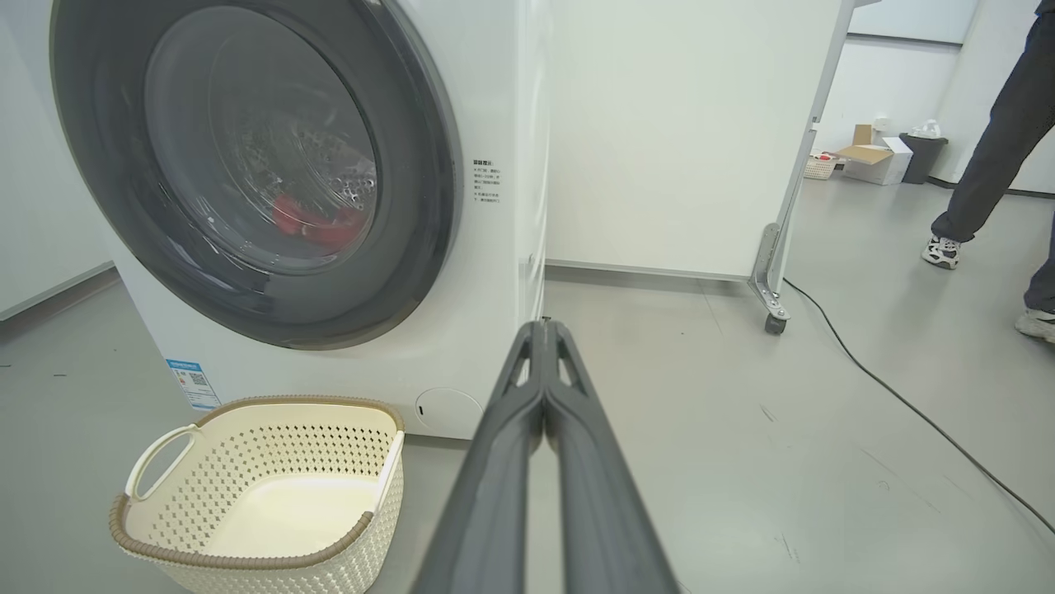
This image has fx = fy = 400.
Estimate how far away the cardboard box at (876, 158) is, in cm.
243.3
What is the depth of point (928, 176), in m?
2.453
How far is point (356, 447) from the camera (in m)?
0.580
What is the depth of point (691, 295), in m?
1.159
